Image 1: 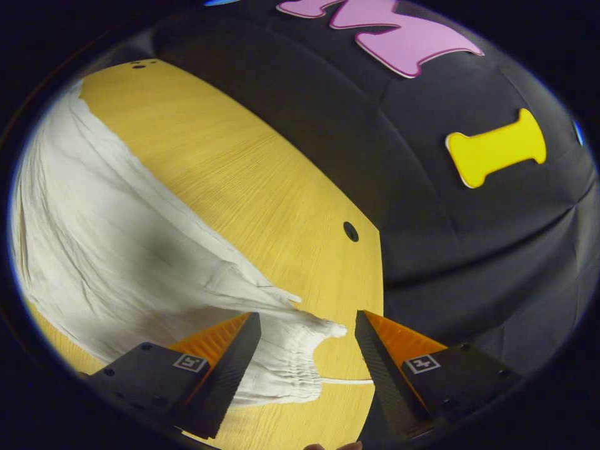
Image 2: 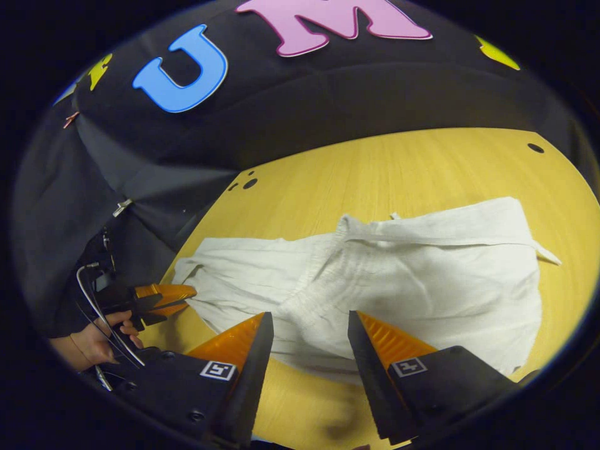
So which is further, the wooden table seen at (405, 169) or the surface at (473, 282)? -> The wooden table seen at (405, 169)
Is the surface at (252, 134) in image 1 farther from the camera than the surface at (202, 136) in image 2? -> No
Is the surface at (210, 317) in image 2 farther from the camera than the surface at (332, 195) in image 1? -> No
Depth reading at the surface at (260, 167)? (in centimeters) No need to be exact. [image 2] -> 72 cm
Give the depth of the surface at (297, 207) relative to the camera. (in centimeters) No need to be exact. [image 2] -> 44 cm
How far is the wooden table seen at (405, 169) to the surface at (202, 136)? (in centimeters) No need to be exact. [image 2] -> 63 cm
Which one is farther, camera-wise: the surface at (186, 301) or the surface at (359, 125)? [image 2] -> The surface at (359, 125)
